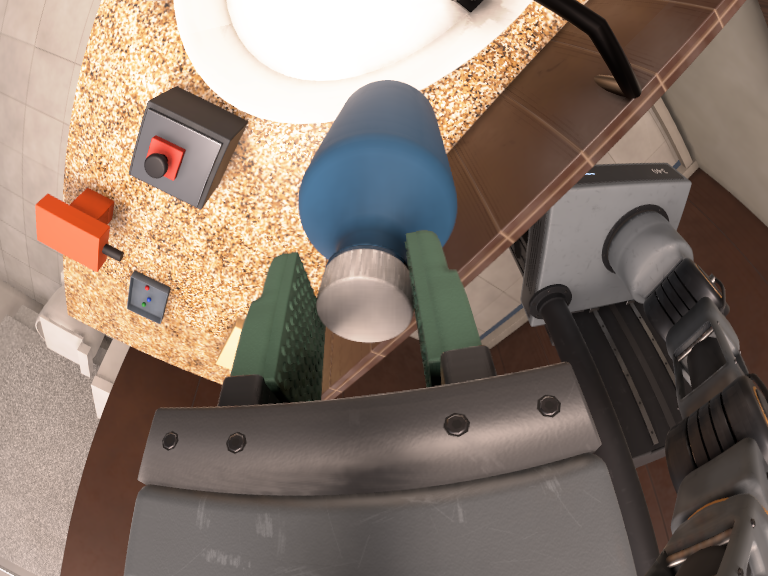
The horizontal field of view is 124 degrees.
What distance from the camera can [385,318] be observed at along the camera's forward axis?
0.131 m

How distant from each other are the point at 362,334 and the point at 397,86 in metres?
0.197

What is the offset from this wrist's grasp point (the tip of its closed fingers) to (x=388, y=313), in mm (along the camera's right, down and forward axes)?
(10, 12, -2)

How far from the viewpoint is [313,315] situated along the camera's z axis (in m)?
0.125

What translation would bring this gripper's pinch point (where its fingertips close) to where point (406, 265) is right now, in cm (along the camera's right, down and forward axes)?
(1.7, -0.6, 0.5)

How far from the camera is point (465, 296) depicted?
0.091m

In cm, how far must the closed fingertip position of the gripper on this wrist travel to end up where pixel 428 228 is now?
4.8

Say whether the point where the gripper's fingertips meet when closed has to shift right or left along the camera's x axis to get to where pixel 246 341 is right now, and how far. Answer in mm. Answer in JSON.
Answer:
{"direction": "left", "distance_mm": 29}

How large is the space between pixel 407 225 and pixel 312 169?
54 mm

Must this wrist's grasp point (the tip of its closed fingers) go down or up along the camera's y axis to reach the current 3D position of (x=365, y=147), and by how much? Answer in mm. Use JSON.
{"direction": "up", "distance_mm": 60}

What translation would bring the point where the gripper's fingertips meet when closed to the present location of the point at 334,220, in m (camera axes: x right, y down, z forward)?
(-0.013, -0.027, 0.022)

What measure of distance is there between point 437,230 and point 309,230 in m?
0.063

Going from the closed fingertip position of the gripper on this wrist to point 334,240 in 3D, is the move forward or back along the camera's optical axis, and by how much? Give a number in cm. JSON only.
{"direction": "forward", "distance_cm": 2.5}

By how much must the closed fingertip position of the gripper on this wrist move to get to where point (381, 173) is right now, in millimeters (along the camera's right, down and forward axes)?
(7, -47, 17)

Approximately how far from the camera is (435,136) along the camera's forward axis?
189 millimetres

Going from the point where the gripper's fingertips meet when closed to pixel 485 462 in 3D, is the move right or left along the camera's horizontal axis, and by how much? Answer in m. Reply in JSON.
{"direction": "right", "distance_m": 0.026}

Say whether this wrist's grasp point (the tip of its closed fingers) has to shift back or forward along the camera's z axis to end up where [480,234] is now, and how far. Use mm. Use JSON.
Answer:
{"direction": "forward", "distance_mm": 252}

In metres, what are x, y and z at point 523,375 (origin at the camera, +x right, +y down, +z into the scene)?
(0.027, 0.017, 0.064)

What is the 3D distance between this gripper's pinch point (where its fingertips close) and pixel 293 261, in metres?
0.028

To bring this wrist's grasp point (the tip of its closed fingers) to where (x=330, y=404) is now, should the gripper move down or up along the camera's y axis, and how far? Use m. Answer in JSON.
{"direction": "down", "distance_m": 0.025}
